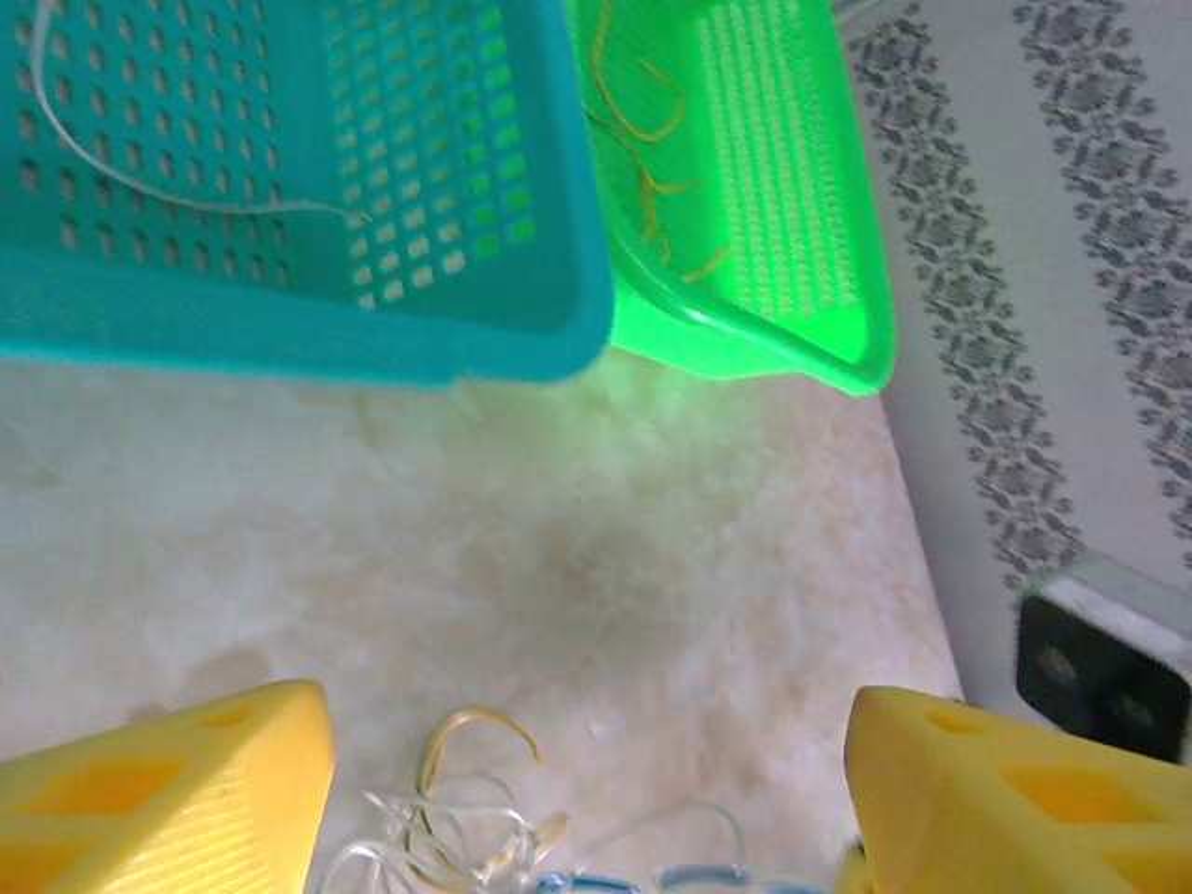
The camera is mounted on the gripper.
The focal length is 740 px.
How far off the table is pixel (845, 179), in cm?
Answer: 9.1 centimetres.
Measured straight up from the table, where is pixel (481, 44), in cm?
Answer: 8.5 centimetres.
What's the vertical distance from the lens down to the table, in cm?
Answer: 23.0 centimetres.
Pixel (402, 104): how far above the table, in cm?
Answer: 4.9 centimetres.
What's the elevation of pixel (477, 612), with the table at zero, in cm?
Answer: 0.0 centimetres.
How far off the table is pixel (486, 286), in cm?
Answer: 7.3 centimetres.
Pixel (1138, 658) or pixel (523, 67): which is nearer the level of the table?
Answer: Pixel (523, 67).
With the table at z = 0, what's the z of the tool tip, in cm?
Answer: 16.1 centimetres.
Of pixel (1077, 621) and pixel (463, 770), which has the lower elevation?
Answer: Pixel (463, 770).
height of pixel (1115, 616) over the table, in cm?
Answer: 19.9 centimetres.
